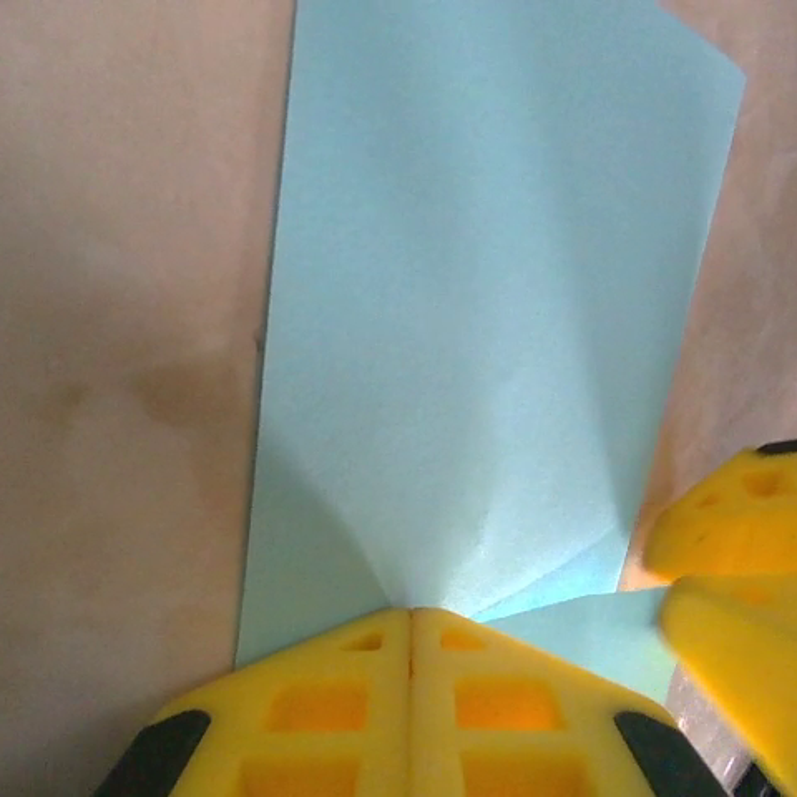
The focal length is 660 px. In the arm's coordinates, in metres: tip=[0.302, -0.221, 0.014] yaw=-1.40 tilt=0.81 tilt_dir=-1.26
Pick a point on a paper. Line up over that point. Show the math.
Paper: pixel (502, 166)
Going straight down, the gripper lands at: (400, 636)
Offset right in the image ≈ 0.016 m
Offset up in the image ≈ 0.064 m
Image right, in the arm's axes = (cos(yaw), sin(yaw)) = (cos(-1.40), sin(-1.40)) = (0.170, -0.985)
Image up, in the arm's axes = (-sin(yaw), cos(yaw)) = (0.985, 0.170)
Move = offset right × image right + offset up × image up = 0.016 × (0.170, -0.985) + 0.064 × (0.985, 0.170) = (0.066, -0.005) m
Goal = tip + move = (0.302, -0.221) + (0.066, -0.005) = (0.368, -0.226) m
Distance to move = √(0.066² + (-0.005)²) = 0.066 m
Lined up before moving (within 0.02 m)? 0.066 ≥ 0.02, so no
